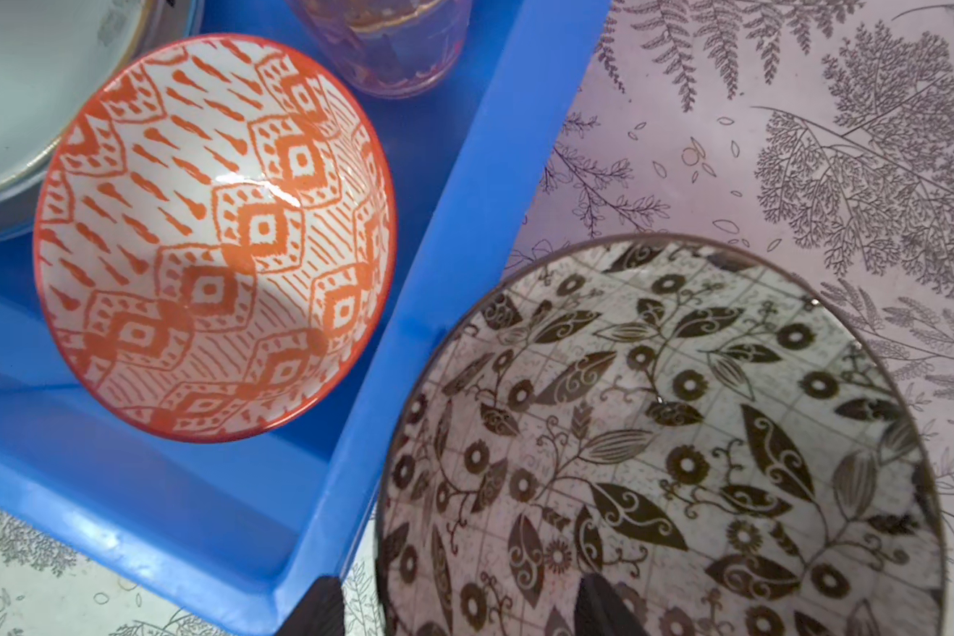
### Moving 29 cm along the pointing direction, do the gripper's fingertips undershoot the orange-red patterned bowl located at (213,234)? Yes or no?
No

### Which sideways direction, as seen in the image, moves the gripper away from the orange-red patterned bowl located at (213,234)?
Right

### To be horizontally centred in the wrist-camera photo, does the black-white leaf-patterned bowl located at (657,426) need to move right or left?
Left

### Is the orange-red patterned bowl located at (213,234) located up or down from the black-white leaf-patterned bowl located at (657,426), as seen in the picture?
Up

